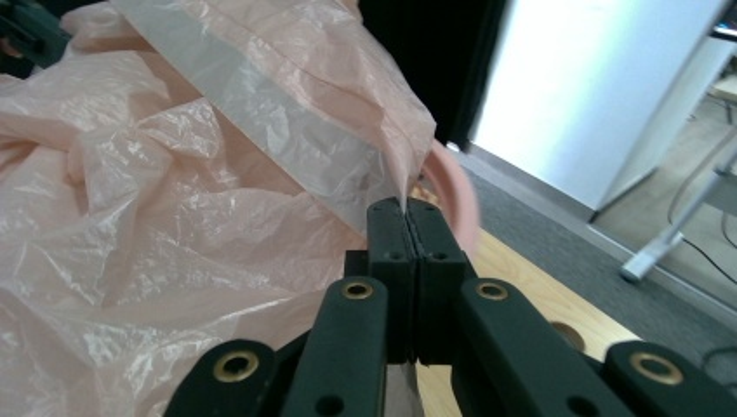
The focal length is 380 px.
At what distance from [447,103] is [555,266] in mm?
789

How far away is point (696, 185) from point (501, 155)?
122.5 centimetres

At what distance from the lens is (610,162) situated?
1.586 m

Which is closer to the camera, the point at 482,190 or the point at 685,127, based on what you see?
the point at 482,190

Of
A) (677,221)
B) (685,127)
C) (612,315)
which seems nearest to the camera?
(612,315)

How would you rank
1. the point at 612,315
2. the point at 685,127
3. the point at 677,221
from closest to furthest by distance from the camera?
the point at 612,315
the point at 677,221
the point at 685,127

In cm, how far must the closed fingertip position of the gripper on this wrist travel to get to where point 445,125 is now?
160.7

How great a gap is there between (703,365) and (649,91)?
0.961 meters

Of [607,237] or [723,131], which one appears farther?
[723,131]

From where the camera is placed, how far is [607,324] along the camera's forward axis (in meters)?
0.479

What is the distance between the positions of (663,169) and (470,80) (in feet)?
5.148

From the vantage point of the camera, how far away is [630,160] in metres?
1.610

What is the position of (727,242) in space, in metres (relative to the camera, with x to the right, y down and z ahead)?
(1.665, 0.160, 1.739)

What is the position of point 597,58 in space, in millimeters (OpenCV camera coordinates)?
(909, -594, 1486)

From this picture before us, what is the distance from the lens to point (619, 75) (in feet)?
4.764

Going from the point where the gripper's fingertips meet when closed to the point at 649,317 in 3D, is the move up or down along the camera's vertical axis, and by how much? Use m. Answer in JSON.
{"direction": "down", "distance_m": 0.381}

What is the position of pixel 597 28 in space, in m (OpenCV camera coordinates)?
(0.889, -0.695, 1.452)

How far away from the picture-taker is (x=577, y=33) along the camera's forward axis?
1.503 m

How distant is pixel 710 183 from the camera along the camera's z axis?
1428mm

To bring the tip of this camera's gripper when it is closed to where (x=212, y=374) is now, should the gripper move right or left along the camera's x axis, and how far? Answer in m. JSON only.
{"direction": "left", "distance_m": 0.030}

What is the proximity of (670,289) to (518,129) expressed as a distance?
2.976 feet

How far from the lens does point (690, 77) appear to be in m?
1.471

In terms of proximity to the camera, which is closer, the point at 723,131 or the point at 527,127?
the point at 527,127

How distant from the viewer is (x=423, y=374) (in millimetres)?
398

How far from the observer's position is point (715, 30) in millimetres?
1276

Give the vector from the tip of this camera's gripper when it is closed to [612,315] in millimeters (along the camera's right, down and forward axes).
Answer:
(853, 372, 1206)

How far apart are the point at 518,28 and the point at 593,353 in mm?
1605
